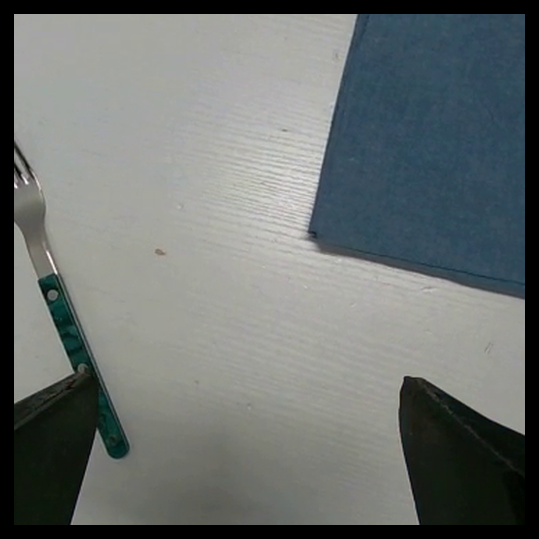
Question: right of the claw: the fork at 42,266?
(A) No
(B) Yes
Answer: (A)

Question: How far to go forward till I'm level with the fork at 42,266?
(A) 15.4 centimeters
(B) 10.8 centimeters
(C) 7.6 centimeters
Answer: (A)

